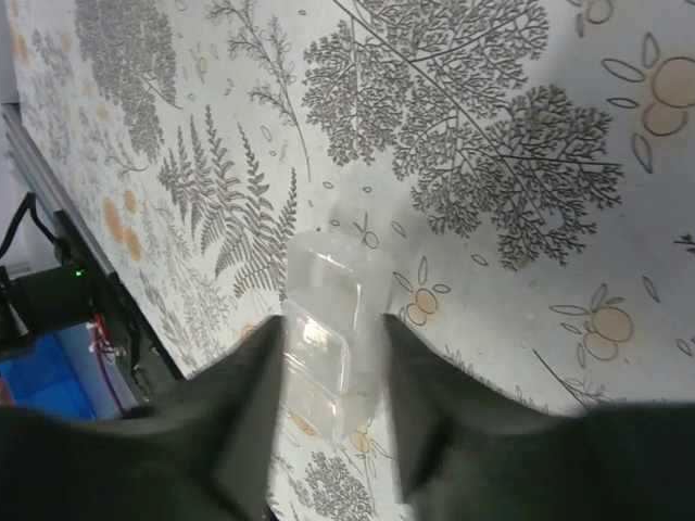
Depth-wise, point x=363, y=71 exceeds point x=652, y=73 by 5.7 cm.
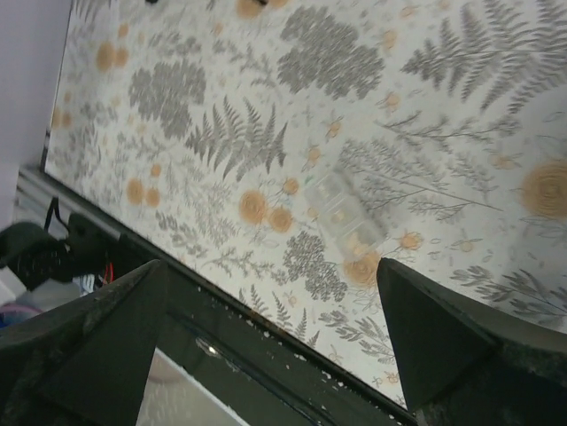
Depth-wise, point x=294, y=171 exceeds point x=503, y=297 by 9.9 cm.
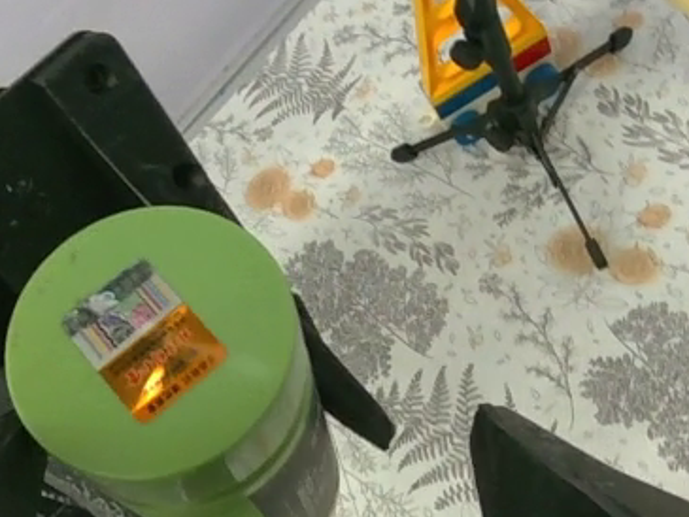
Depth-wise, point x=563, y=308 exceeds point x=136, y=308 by 45.5 cm.
